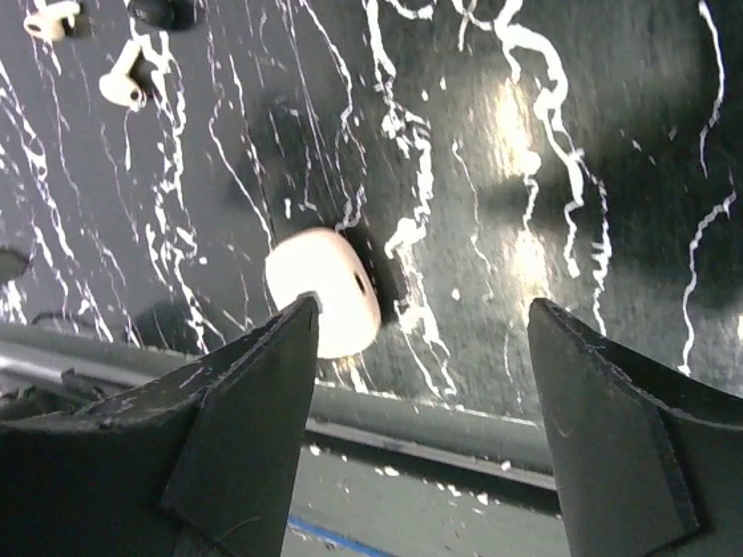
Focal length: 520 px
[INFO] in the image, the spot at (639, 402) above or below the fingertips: below
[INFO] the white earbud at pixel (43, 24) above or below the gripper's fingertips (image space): above
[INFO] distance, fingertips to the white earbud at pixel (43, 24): 25.6 centimeters
